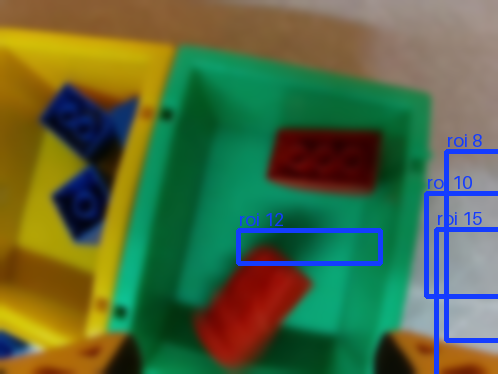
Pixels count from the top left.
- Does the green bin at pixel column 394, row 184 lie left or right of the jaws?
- Right.
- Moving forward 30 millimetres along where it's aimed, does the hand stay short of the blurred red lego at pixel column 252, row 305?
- Yep.
